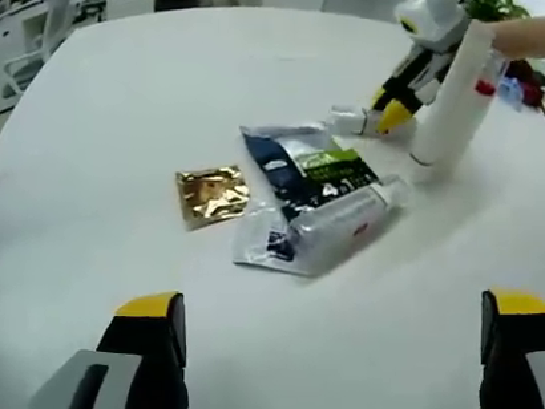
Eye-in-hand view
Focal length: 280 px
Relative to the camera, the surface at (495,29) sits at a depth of 0.202 m.
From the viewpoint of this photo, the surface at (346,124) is 0.323 m away.
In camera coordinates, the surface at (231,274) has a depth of 0.201 m.
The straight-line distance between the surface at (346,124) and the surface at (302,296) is 0.220 m.
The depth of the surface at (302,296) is 0.193 m.
